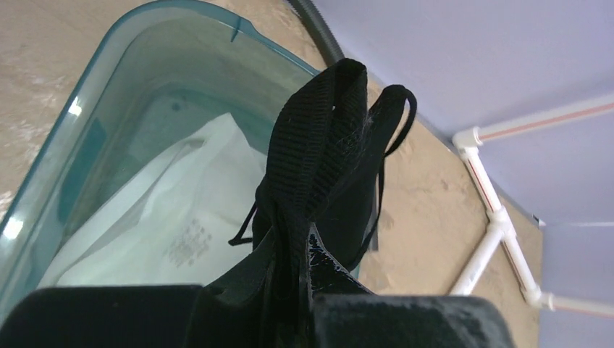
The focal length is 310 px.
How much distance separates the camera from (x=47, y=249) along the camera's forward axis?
19.9cm

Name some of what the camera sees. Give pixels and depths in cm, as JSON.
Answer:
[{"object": "bra", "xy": [326, 138], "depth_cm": 11.0}, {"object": "teal tub", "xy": [87, 130], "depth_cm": 19.6}]

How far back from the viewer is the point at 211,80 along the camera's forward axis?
0.998 feet

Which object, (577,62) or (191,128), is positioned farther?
(577,62)

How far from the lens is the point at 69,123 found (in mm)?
185

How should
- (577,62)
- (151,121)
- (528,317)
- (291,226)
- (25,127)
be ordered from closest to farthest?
(291,226) < (25,127) < (151,121) < (577,62) < (528,317)

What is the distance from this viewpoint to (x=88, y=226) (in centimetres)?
24.0

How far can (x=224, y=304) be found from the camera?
0.132 feet

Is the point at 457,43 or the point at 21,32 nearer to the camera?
the point at 21,32

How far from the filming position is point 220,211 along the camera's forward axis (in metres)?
0.28

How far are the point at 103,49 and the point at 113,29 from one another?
1.7 centimetres

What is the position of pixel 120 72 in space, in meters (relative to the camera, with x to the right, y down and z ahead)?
(-0.132, -0.072, 0.213)

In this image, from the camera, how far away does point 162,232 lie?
0.25m

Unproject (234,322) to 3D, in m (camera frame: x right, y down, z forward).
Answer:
(-0.012, 0.022, 0.046)

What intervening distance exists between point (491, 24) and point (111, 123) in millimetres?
416

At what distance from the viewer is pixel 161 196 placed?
264 millimetres

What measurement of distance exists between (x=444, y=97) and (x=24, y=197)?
51.0 cm

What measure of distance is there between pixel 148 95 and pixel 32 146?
0.306 ft
